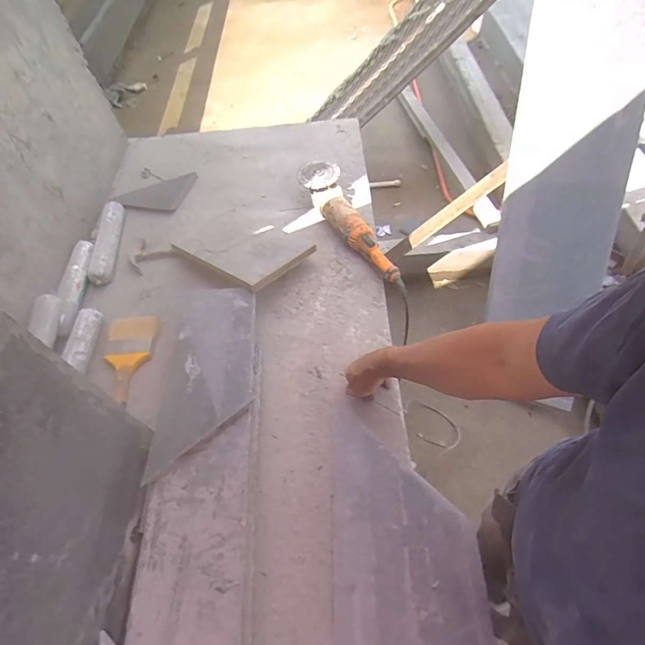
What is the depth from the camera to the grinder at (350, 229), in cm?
96.7
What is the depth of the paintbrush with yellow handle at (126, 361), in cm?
82.3
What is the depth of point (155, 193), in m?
1.122
